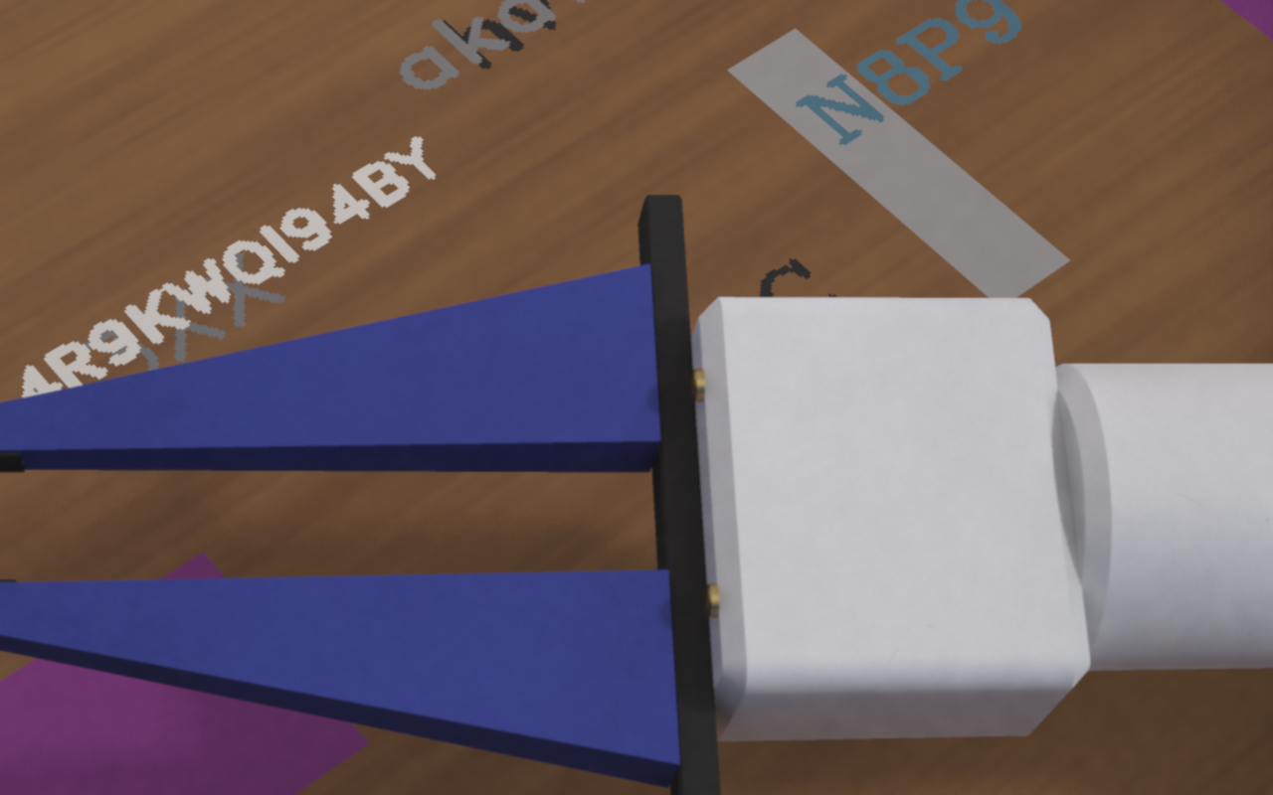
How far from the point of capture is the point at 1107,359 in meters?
0.530

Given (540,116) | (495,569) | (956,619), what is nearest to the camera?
(956,619)

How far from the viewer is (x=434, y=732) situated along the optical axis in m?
0.397

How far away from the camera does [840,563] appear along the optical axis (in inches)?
15.56

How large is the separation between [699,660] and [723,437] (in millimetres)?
33

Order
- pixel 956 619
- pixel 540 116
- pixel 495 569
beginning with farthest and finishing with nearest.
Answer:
pixel 540 116, pixel 495 569, pixel 956 619

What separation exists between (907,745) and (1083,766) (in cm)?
3.1

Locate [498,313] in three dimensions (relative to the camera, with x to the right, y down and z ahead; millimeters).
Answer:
(-21, -13, 416)

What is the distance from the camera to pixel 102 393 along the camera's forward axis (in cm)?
40.5

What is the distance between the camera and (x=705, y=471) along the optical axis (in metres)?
0.406

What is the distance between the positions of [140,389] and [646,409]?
76mm

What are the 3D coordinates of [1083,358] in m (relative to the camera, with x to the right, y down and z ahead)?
(0.087, -0.008, 0.530)

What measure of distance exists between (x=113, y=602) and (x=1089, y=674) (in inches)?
7.25

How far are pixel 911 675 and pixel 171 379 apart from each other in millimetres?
118

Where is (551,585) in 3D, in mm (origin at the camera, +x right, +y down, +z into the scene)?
(-13, 28, 400)

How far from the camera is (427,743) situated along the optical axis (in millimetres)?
479

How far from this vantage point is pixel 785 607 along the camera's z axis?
39.2 cm

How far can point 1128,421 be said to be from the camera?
40.3 centimetres

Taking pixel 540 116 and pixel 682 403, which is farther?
pixel 540 116

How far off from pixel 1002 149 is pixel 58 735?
0.225m

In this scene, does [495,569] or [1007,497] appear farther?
[495,569]

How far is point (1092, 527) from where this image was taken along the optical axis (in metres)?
0.399

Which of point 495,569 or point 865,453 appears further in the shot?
point 495,569
